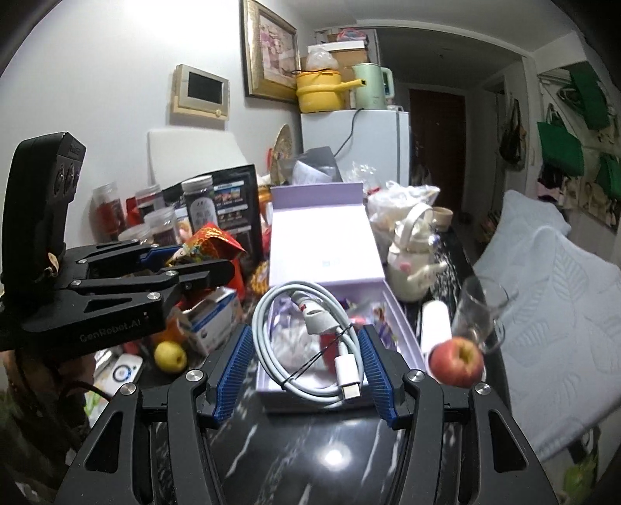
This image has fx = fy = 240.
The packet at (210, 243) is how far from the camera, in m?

0.15

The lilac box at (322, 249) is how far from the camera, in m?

0.49

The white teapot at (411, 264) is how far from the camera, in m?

0.41

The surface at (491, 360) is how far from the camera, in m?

0.30

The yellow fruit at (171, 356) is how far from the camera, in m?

0.32

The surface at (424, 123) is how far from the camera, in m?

2.86

